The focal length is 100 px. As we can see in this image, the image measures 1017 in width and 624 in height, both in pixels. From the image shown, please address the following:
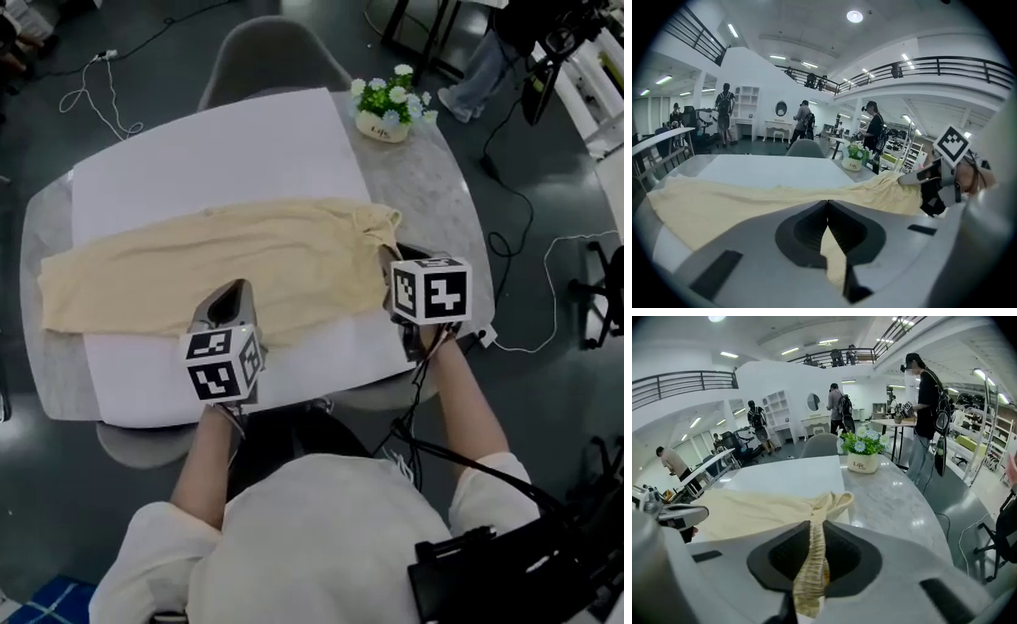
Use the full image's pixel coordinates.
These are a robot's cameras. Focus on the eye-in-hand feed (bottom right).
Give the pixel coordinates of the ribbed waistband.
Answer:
(812, 565)

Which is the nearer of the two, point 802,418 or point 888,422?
point 888,422

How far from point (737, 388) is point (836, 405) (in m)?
4.188

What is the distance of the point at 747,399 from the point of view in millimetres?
2902

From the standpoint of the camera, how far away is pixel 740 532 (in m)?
0.219

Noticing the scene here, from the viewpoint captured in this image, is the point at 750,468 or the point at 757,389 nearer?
the point at 750,468

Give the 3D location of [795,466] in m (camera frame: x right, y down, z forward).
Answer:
(-0.154, -0.020, 0.531)

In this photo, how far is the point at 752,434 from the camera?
9.991 ft

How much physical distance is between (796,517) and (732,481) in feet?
1.819

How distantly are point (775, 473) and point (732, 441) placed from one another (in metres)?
2.940

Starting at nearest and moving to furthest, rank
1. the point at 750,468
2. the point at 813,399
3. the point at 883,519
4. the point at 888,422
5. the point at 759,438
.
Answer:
the point at 883,519, the point at 750,468, the point at 888,422, the point at 759,438, the point at 813,399

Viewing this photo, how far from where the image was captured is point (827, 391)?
286.0cm

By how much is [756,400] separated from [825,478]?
175.07 inches

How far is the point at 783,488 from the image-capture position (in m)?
0.392

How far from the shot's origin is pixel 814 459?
0.560 meters

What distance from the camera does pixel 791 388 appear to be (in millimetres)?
2793

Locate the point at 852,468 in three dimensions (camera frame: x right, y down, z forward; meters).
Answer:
(0.115, -0.004, 0.411)

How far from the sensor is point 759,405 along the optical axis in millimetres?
3038
